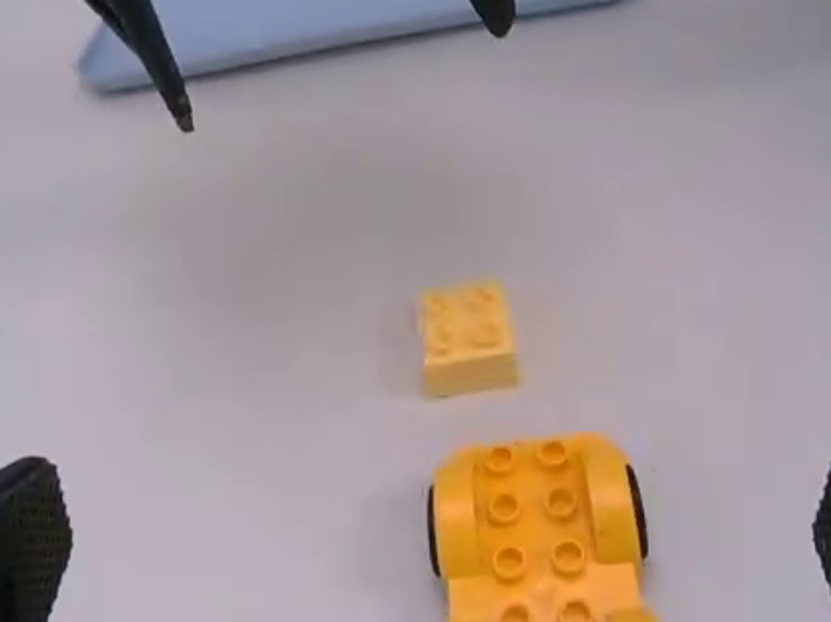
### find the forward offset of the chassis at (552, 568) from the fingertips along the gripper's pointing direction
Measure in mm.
77 millimeters

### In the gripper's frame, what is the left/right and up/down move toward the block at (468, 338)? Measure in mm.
9 millimeters right, 92 millimeters down

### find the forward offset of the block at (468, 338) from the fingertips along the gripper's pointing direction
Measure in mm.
164 millimeters

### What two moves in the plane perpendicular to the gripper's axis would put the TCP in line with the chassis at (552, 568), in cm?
3.0 centimeters right, 10.6 centimeters down

